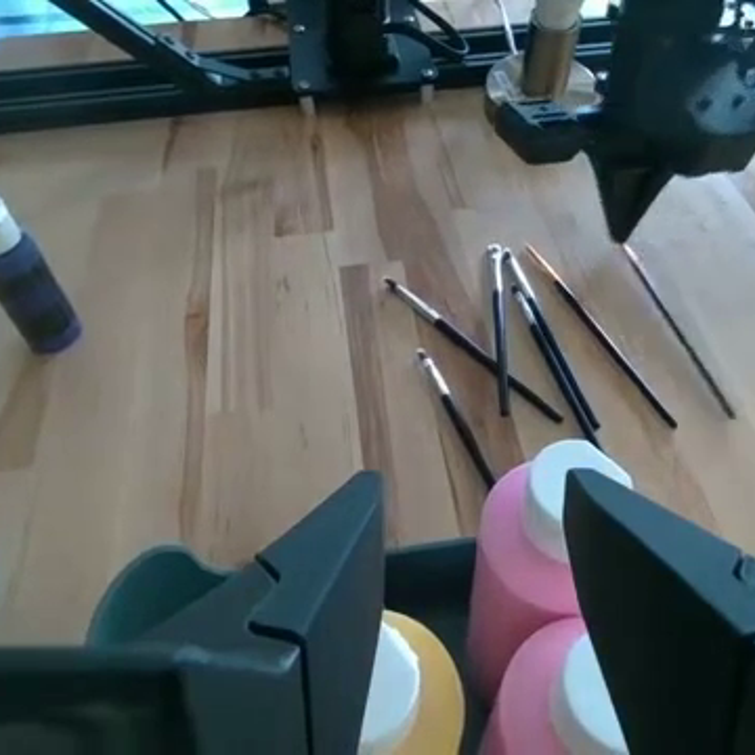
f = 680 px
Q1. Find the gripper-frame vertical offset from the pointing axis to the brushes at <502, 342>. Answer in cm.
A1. down: 7.1

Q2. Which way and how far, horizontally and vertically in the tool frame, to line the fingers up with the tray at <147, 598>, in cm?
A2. left: 11.6 / down: 11.5

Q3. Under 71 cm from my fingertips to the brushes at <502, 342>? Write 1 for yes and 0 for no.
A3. 1

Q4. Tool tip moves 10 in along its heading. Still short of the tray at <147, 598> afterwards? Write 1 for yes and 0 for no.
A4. 0

